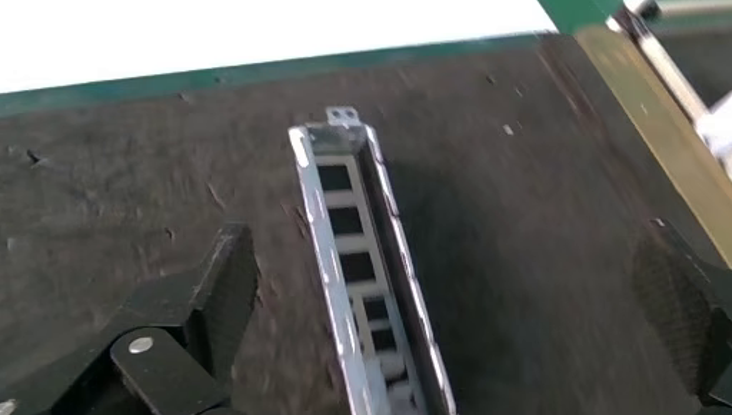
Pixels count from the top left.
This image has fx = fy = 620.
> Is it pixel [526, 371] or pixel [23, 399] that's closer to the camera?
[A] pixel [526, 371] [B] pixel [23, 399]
[B] pixel [23, 399]
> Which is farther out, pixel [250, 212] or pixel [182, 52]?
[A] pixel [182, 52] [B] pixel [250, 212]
[A] pixel [182, 52]
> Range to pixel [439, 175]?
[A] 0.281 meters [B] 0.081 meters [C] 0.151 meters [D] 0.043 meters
[A] 0.281 meters
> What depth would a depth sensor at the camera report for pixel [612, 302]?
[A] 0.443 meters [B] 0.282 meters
[B] 0.282 meters
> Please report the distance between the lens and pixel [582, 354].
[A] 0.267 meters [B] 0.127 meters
[A] 0.267 meters
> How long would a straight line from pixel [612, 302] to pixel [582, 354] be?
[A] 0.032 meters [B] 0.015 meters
[A] 0.032 meters
